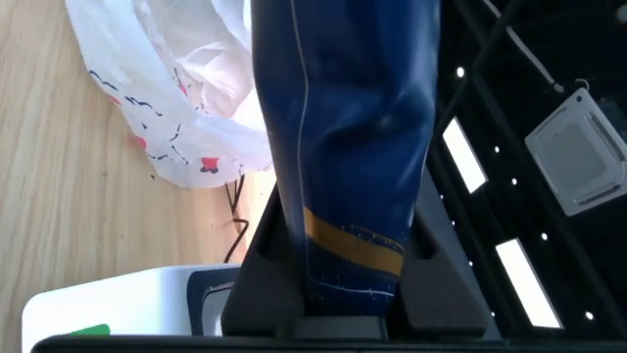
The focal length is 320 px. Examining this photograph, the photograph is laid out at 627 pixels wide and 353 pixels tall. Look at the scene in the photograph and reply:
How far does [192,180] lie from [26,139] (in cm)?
17.0

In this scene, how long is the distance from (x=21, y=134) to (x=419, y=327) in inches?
7.20

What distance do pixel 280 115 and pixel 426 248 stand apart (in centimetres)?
5.5

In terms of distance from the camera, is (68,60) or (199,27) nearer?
(68,60)

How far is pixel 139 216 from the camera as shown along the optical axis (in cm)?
23.0

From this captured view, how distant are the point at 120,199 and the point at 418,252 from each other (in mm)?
201

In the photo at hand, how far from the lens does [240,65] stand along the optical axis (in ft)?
1.391

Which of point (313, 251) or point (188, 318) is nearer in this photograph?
point (313, 251)

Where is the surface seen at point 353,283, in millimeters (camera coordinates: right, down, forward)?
(9, 22, 67)

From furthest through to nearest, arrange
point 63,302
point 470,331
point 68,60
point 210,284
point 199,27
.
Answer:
point 199,27
point 68,60
point 210,284
point 63,302
point 470,331

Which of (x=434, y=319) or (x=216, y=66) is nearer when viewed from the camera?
(x=434, y=319)

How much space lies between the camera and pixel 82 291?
12.1 centimetres

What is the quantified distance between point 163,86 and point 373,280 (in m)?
0.158

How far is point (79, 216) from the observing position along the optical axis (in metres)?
0.169

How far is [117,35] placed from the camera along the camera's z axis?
14.3 cm

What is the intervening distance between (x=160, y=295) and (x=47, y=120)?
116mm

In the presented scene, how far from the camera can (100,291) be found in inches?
4.76

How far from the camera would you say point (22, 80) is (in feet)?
0.509

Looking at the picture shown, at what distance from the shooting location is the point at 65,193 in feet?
0.532

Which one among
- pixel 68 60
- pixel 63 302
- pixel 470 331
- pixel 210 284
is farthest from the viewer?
pixel 68 60

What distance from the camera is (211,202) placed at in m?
0.419

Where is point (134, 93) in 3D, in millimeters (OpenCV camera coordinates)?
(-102, -49, 183)

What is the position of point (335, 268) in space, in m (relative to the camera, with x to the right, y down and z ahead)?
(0.005, 0.018, 0.065)
